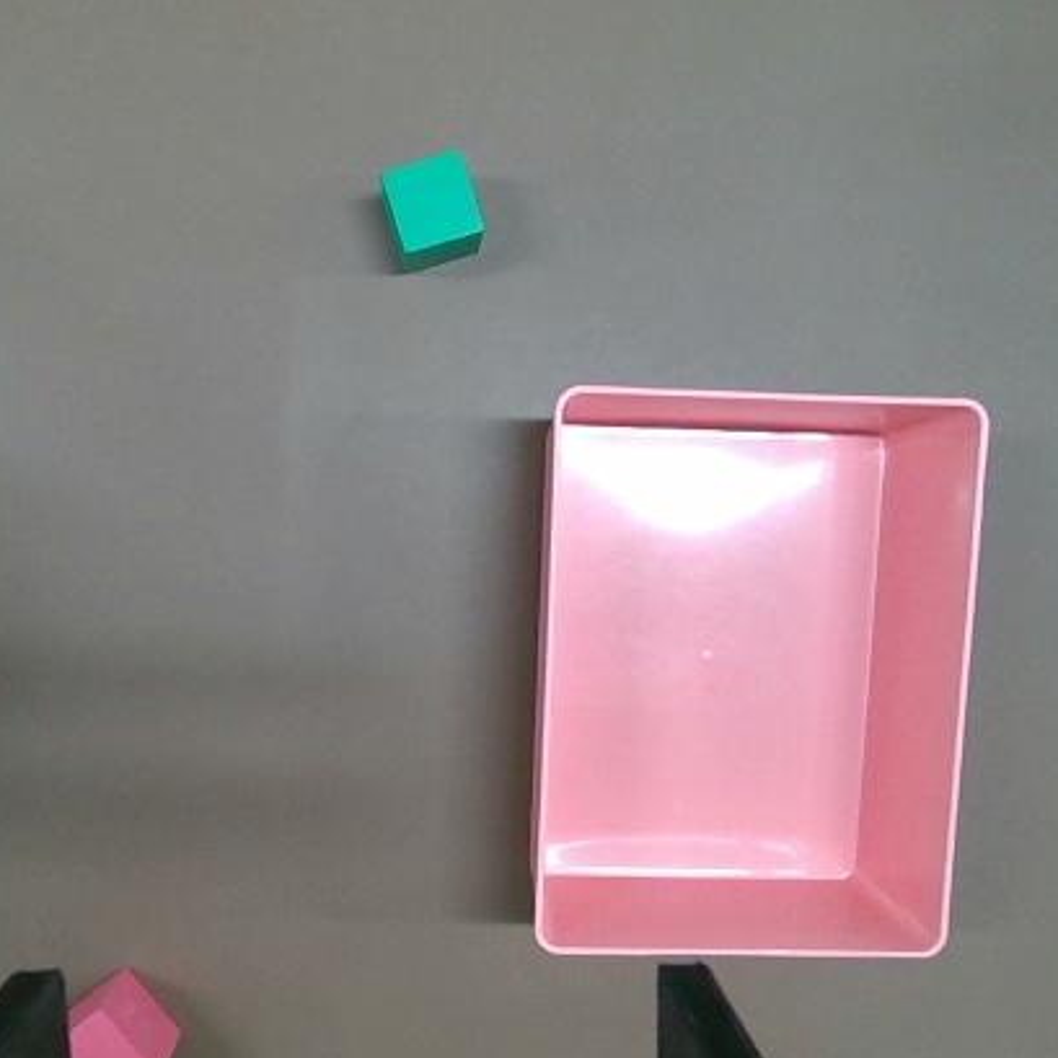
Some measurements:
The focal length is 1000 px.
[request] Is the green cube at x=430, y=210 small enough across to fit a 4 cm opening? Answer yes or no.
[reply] no
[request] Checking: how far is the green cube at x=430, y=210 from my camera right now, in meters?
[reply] approximately 0.589 m
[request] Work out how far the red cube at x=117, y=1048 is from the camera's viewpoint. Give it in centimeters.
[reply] approximately 60.8 cm
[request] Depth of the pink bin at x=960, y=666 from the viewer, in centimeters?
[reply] approximately 58.3 cm
